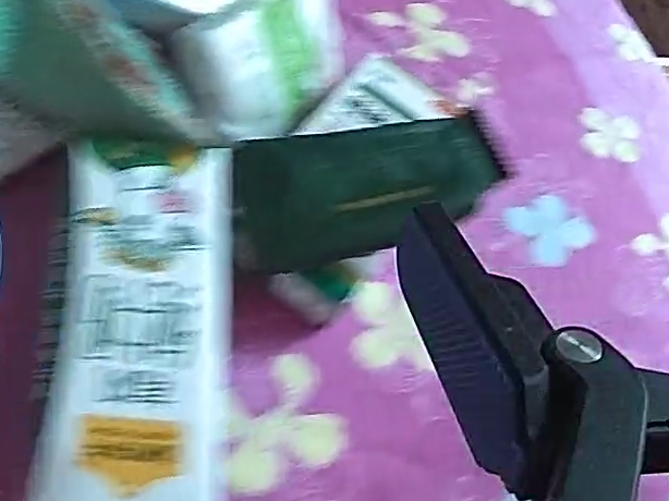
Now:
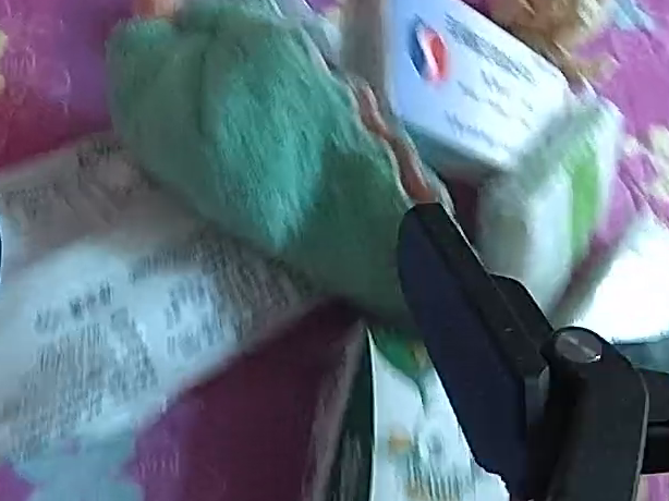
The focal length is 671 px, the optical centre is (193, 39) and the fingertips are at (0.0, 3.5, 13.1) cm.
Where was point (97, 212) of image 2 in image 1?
out of view
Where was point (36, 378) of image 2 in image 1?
out of view
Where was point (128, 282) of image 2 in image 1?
out of view
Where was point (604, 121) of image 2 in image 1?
out of view
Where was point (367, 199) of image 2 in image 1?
[42, 26]
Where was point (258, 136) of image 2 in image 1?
out of view
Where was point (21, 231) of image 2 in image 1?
out of view
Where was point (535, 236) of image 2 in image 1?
[224, 64]
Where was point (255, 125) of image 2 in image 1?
out of view
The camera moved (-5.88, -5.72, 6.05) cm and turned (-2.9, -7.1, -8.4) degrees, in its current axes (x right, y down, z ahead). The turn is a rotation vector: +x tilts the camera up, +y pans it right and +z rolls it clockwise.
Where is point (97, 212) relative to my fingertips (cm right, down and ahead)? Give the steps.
Same point in image 1: out of view, so can't triangulate
Depth ~ 17.9 cm
Right of the camera ~ -2.6 cm
Down from the camera ~ 4.8 cm
Offset = (right, down, depth) - fingertips = (-2.6, 4.8, 17.9) - (0.0, 3.5, 13.1) = (-2.6, 1.3, 4.8) cm
Would the fingertips close on that exact spot? no
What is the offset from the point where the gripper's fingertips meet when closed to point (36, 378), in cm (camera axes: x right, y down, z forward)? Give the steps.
Same point in image 1: out of view, so can't triangulate
Depth ~ 14.7 cm
Right of the camera ~ -3.9 cm
Down from the camera ~ 8.4 cm
Offset = (right, down, depth) - fingertips = (-3.9, 8.4, 14.7) - (0.0, 3.5, 13.1) = (-3.9, 4.9, 1.6) cm
Would the fingertips close on that exact spot? no
